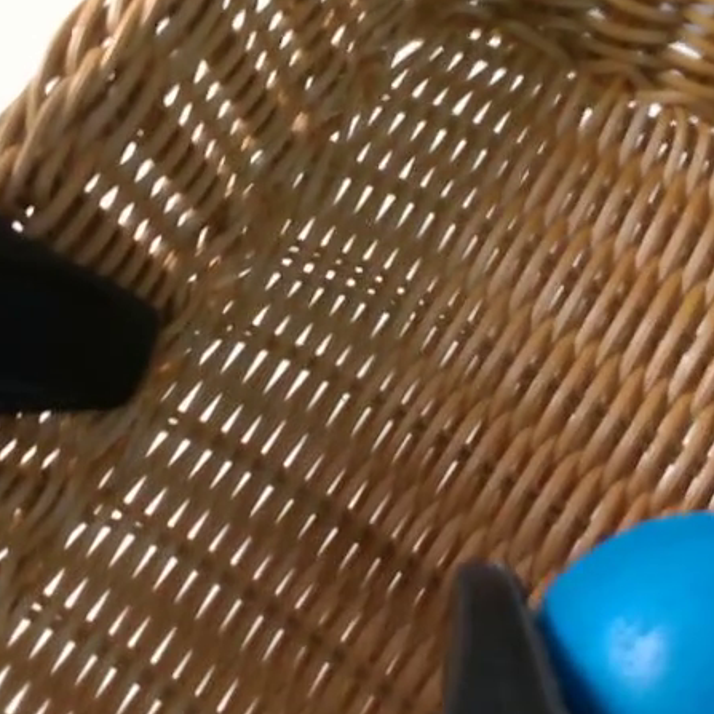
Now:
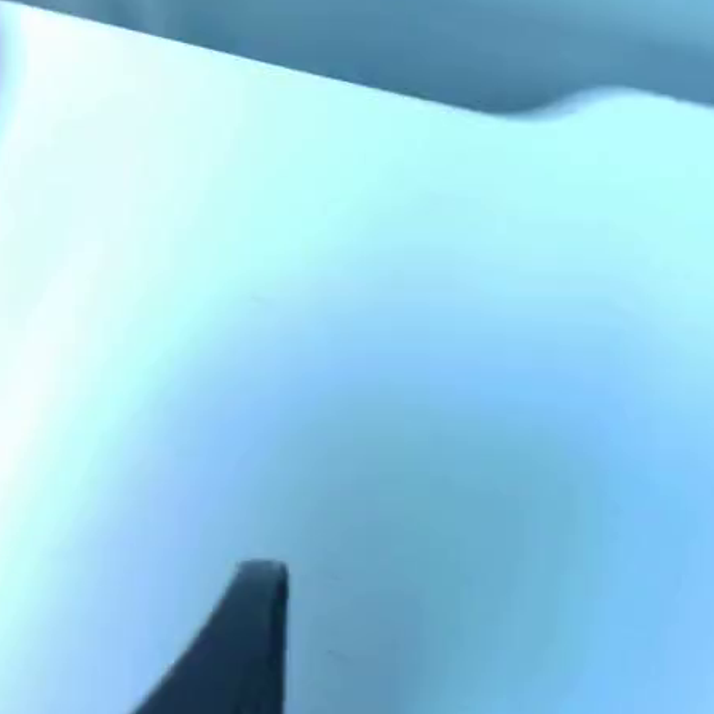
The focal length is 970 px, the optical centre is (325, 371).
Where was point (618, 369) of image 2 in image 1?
out of view
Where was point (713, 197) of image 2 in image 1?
out of view
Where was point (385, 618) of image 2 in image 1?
out of view
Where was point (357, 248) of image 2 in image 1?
out of view
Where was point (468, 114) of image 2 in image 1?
out of view
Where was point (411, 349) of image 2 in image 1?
out of view
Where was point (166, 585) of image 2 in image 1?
out of view
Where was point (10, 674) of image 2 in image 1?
out of view
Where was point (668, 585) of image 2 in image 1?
out of view
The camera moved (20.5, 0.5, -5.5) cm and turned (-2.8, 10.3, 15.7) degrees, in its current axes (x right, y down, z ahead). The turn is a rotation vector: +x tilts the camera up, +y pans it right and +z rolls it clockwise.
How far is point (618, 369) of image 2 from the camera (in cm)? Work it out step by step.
In image 1: out of view, so can't triangulate
Depth: about 40.7 cm
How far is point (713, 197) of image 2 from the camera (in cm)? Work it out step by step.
In image 1: out of view, so can't triangulate
Depth: about 43.3 cm
